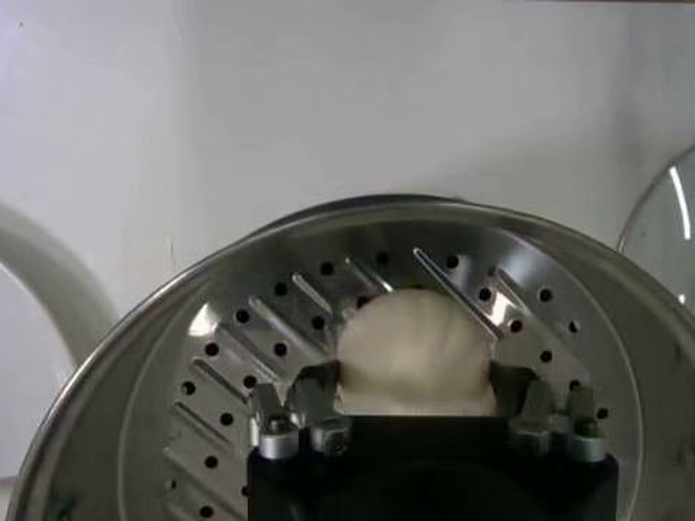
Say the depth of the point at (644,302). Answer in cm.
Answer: 17.0 centimeters
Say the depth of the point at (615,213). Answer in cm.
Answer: 37.2 centimeters
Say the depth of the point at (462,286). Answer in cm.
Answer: 23.4 centimeters
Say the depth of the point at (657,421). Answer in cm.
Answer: 23.0 centimeters
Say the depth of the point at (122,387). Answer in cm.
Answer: 20.3 centimeters
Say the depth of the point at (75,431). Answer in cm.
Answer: 16.8 centimeters
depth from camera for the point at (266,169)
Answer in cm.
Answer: 36.7 centimeters
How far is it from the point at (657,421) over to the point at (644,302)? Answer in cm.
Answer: 10.4 centimeters
